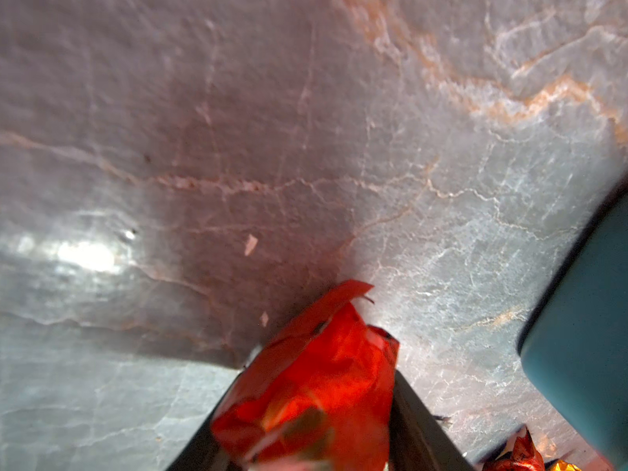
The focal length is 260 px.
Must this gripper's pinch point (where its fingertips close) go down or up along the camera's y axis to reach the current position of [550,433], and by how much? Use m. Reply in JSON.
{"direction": "down", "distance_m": 0.176}

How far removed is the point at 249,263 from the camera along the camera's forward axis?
8.3 cm

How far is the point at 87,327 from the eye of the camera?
0.075m

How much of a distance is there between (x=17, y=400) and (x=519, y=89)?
180 mm

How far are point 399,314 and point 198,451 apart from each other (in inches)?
3.47

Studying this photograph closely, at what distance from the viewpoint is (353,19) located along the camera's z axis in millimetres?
64

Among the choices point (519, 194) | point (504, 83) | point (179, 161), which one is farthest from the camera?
point (519, 194)

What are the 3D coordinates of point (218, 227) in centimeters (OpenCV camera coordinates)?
(-2.7, -0.2, 7.5)

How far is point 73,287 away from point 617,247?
0.218 meters

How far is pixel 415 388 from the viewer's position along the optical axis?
6.07 inches

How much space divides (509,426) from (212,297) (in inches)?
12.32

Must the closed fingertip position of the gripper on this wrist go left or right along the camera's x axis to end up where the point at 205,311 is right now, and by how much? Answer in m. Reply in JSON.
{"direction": "left", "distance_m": 0.037}

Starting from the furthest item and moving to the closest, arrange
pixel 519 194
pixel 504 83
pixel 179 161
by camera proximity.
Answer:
pixel 519 194
pixel 504 83
pixel 179 161

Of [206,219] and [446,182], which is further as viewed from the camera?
[446,182]

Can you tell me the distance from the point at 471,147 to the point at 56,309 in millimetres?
134

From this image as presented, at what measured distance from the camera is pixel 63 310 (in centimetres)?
7.1

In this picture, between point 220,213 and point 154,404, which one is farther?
point 154,404

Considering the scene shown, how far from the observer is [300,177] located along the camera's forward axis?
0.077 m

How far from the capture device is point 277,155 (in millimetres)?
72

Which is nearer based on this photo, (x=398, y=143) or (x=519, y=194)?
(x=398, y=143)

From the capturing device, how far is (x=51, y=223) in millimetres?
62

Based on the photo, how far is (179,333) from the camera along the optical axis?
0.086 metres

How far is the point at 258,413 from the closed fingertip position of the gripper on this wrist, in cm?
4.0

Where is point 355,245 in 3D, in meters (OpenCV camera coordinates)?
(0.015, 0.003, 0.094)

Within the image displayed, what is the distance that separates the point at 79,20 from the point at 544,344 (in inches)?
9.02

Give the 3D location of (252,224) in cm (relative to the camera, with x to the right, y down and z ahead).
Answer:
(-1.8, -0.3, 7.8)

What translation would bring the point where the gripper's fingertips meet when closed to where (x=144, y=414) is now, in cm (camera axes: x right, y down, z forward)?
(-6.2, 1.0, 0.0)
